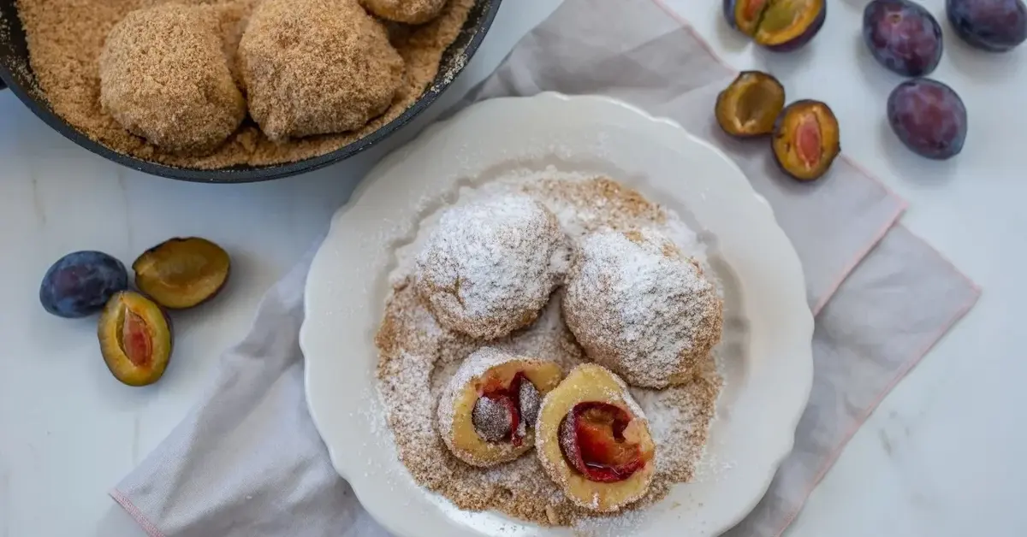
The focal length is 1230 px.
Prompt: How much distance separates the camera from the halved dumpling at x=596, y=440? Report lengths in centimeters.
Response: 55.6

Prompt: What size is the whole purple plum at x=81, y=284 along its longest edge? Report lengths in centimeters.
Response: 4.5

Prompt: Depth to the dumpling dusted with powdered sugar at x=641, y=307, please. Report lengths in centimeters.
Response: 56.1

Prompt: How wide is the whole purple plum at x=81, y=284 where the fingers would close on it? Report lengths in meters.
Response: 0.031

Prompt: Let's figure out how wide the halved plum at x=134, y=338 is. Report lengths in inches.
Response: 1.4

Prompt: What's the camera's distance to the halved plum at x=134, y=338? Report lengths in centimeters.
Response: 60.0

